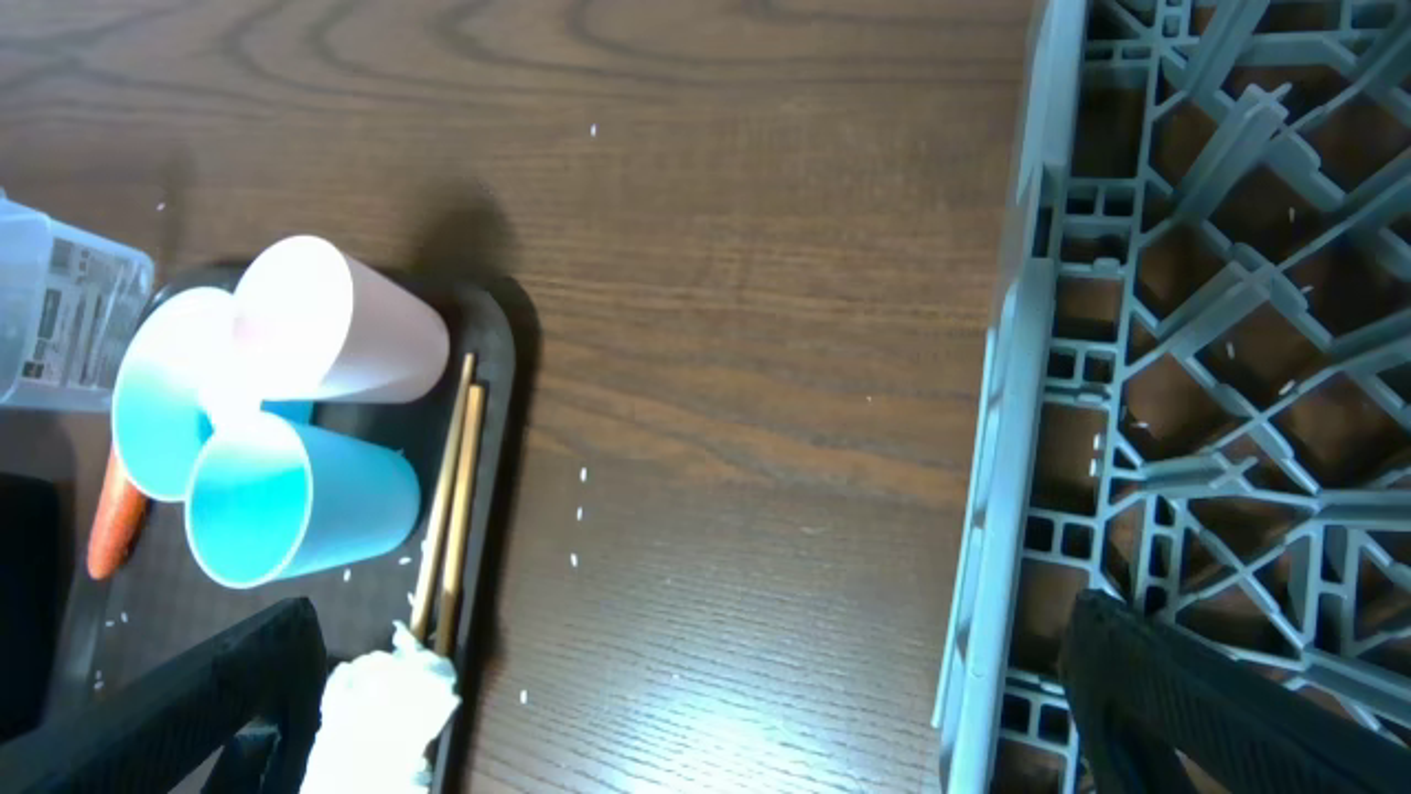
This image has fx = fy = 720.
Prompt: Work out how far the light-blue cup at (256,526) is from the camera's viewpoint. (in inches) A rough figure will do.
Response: Depth: 13 in.

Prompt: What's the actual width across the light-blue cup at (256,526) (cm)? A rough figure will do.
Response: Just about 7 cm.

